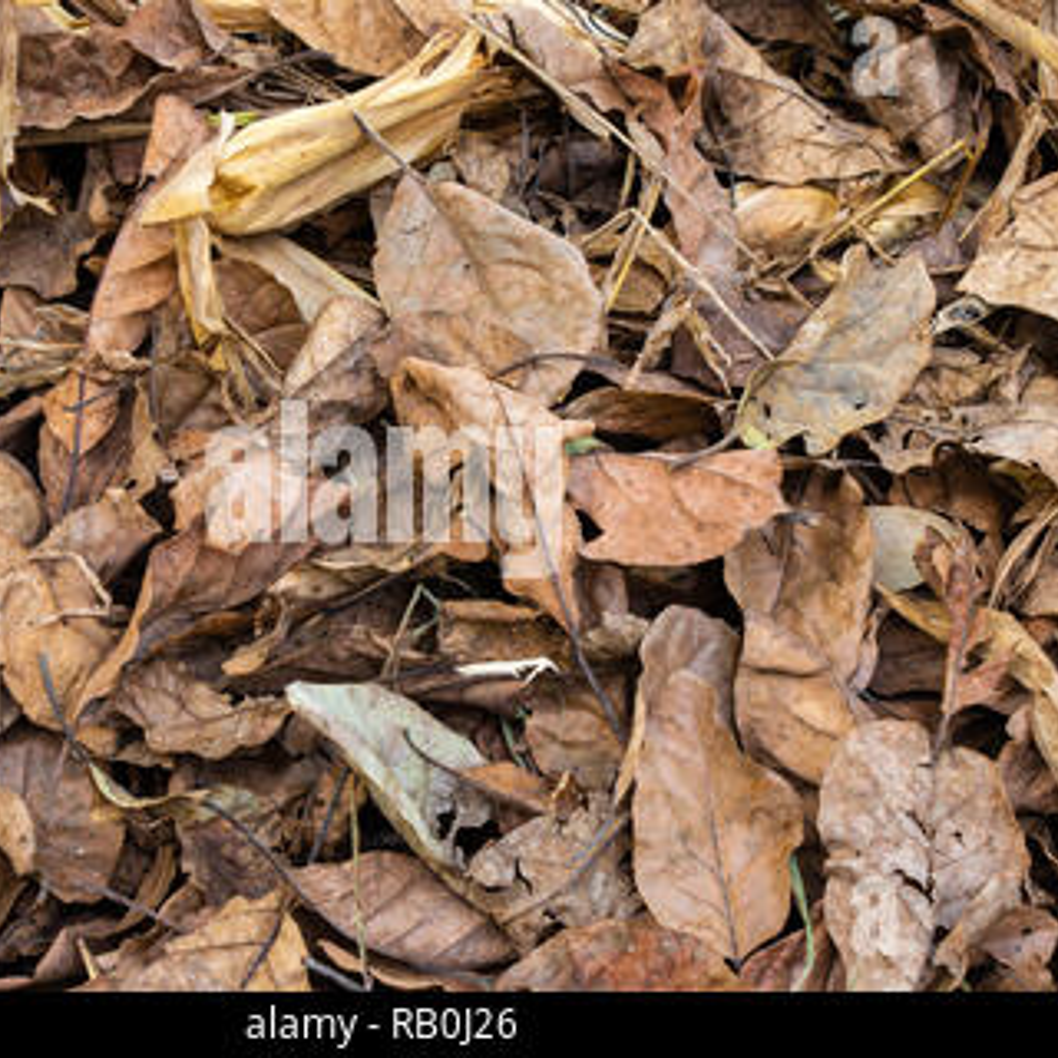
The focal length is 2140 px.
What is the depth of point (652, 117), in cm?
63.1
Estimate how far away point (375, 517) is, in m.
0.577
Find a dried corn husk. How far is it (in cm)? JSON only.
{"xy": [325, 147], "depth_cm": 60.2}
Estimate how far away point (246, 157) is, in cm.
59.3
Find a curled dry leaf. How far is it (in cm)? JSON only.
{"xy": [705, 798], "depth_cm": 55.3}
